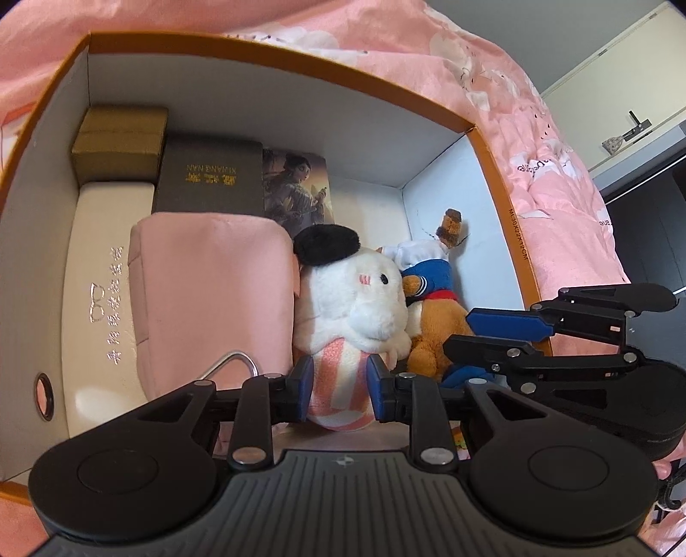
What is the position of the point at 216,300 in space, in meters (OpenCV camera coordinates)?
(-0.060, 0.007, 0.144)

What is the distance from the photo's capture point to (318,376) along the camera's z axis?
0.527ft

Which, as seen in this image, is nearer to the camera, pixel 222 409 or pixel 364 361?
pixel 222 409

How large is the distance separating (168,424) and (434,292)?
18.2cm

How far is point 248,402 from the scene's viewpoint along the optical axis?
0.080 meters

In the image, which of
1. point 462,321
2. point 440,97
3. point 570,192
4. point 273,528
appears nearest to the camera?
point 273,528

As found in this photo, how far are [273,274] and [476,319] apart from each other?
13.1 cm

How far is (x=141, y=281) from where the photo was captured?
0.126 m

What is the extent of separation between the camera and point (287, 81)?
0.565 feet

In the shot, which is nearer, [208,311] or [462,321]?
[208,311]

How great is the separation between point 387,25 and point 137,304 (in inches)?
16.74

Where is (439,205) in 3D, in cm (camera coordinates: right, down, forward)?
(8.7, -7.4, 27.6)

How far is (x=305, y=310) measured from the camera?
17.4 cm

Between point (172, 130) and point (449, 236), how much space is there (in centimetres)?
22.2

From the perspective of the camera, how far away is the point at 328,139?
0.235 metres

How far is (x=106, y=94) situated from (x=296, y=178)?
15.8 cm

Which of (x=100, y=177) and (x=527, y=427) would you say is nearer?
(x=527, y=427)

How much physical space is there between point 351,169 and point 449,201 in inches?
3.64

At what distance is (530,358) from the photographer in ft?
0.427

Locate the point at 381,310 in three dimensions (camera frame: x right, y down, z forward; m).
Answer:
(0.021, 0.013, 0.173)

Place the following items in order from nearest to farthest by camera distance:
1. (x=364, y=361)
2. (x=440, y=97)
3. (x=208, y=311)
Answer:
(x=208, y=311) < (x=364, y=361) < (x=440, y=97)

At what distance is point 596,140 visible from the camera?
1457 millimetres

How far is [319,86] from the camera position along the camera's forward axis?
181 mm
